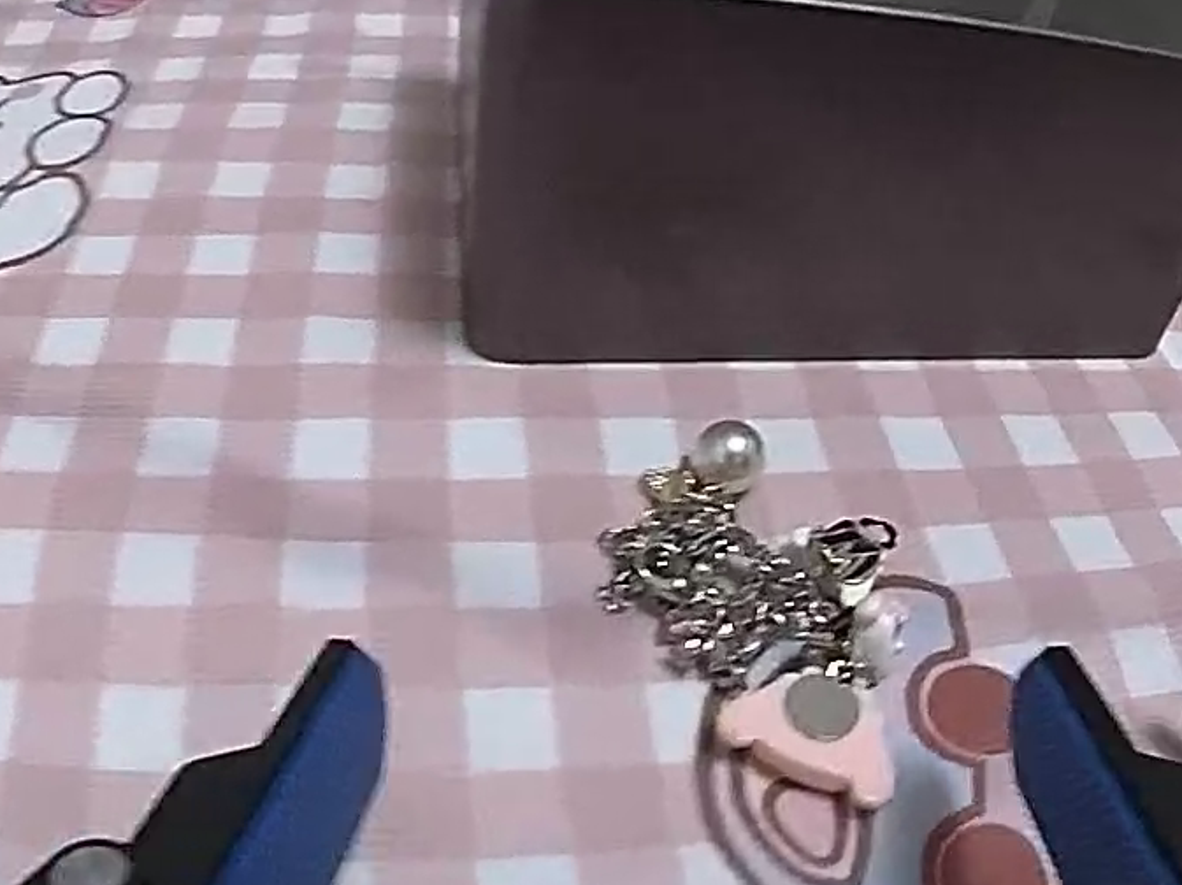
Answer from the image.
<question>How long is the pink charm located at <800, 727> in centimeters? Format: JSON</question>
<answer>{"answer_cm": 2.2}</answer>
